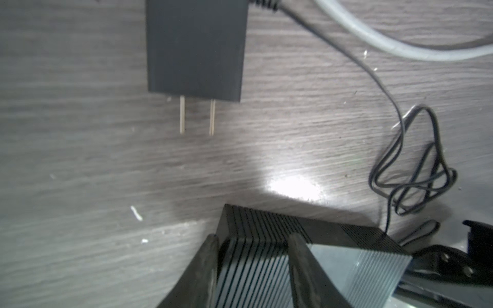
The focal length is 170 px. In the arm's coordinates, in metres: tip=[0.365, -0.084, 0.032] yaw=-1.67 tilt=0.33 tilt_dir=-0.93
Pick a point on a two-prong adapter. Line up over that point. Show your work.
Two-prong adapter: pixel (196, 48)
Where the gripper would land: (251, 246)
Offset right in the image ≈ -0.021 m
Offset up in the image ≈ 0.089 m
Image right, in the arm's axes = (cos(yaw), sin(yaw)) = (cos(-1.67), sin(-1.67)) = (-0.099, -0.995)
Image up, in the arm's axes = (-sin(yaw), cos(yaw)) = (0.995, -0.099)
Move = offset right × image right + offset up × image up = -0.021 × (-0.099, -0.995) + 0.089 × (0.995, -0.099) = (0.091, 0.012) m
Target = tip + move = (0.365, -0.084) + (0.091, 0.012) = (0.456, -0.072) m
Length of the move = √(0.091² + 0.012²) = 0.092 m
Lined up before the move (within 0.02 m)? 0.092 ≥ 0.02, so no
